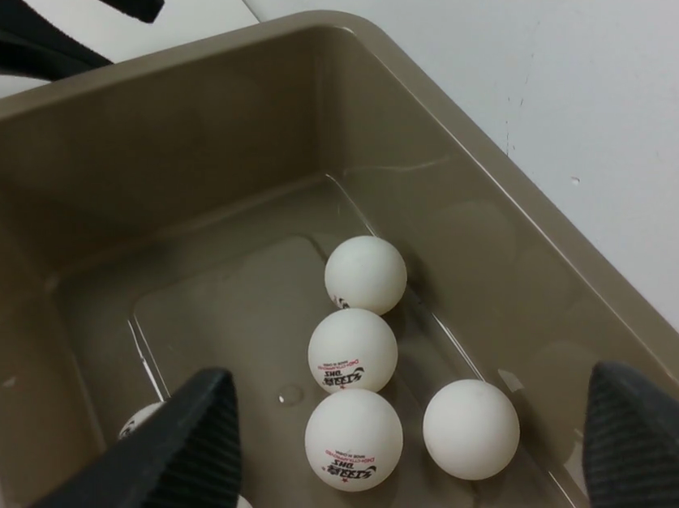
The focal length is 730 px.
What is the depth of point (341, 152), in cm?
41.4
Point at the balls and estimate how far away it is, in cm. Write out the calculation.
Position in the image: (353, 439)
Endpoints: (305, 440), (403, 440)
Apparent size = 403 - 305 = 98 px
Real size ≈ 3.9 cm
Distance = focal length × real size / apparent size = 730 × 3.9 / 98 = 29.1 cm
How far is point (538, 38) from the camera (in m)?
0.272
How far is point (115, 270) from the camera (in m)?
0.383
